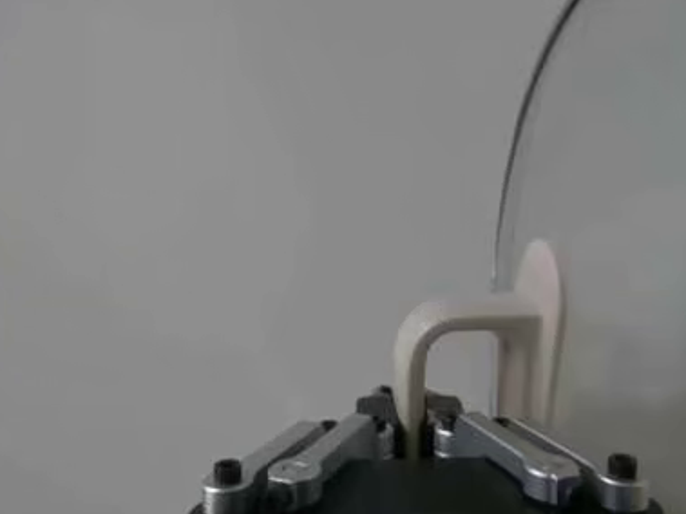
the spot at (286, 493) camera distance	16 cm
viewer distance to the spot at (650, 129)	56 cm
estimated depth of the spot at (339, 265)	65 cm
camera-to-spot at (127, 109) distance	64 cm
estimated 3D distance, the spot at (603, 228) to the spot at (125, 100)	52 cm
